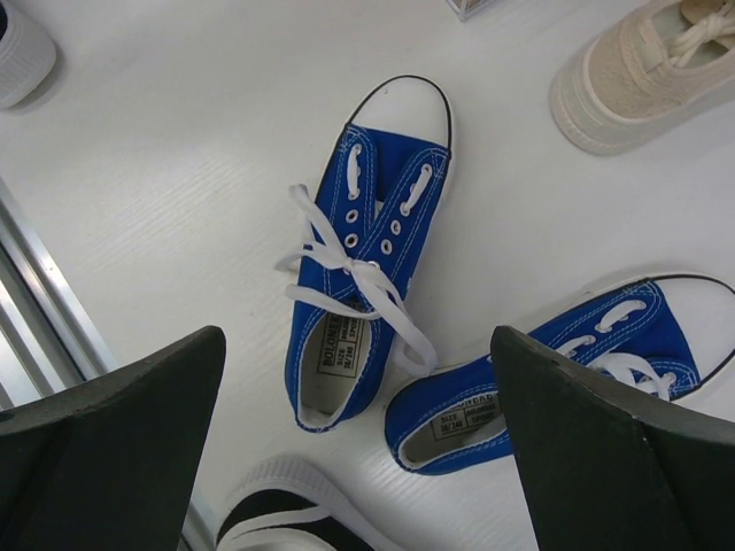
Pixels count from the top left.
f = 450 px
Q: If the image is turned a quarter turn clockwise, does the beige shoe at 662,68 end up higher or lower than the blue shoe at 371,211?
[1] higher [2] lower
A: 2
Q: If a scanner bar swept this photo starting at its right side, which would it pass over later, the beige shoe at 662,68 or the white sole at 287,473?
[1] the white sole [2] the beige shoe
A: 1
